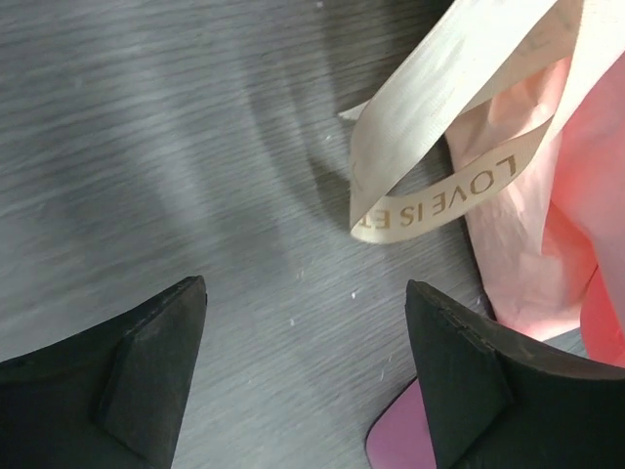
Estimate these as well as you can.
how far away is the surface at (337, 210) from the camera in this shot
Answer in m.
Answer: 0.20
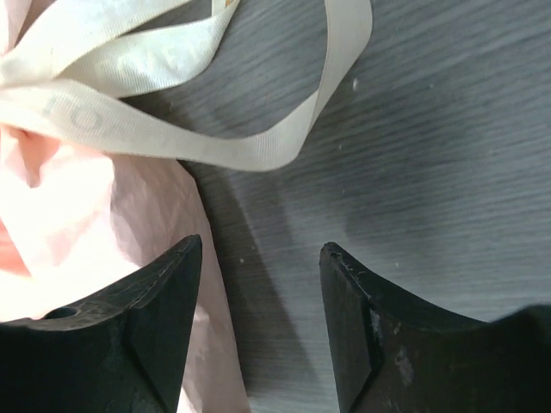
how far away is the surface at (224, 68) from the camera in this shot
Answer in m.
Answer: 0.17
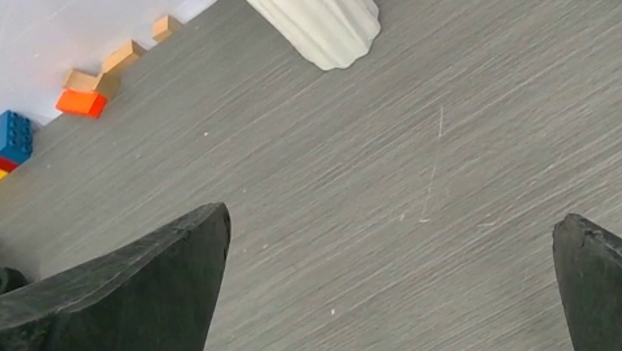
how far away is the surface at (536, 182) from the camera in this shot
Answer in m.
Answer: 0.37
